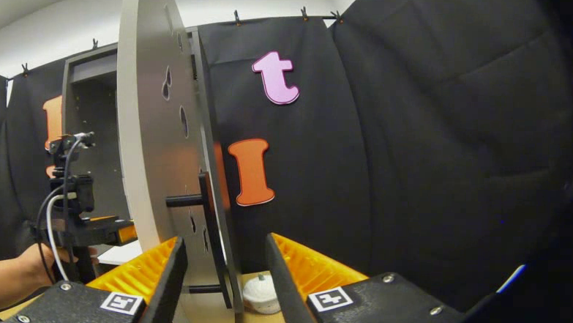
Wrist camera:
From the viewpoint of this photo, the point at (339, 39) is 41.4 in away.
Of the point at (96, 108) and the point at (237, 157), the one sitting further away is the point at (237, 157).
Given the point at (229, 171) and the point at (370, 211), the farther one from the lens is the point at (370, 211).
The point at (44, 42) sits 29.7 in from the camera.
